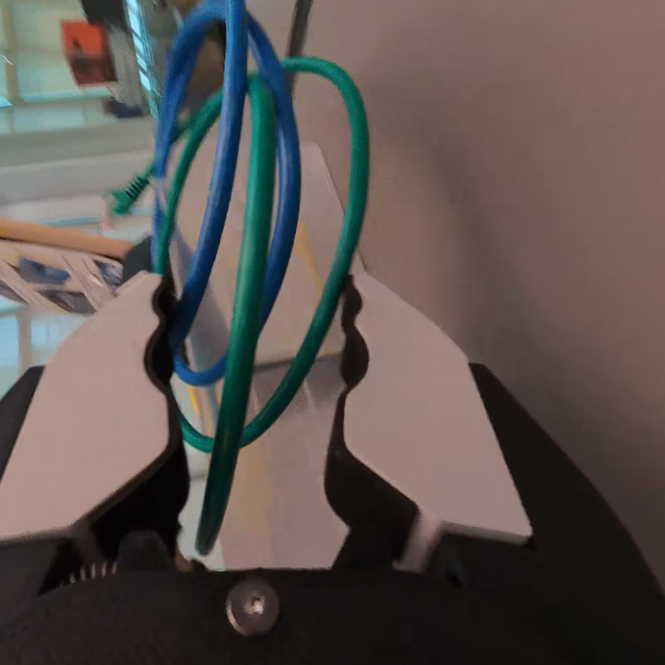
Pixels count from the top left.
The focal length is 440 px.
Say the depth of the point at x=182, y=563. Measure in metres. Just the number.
0.675
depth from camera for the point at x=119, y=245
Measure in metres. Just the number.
0.468
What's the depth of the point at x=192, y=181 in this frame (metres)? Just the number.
0.256
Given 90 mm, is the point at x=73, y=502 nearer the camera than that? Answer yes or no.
yes
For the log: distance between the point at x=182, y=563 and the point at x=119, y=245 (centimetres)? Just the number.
49.9
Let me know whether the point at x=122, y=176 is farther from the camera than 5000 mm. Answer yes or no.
no
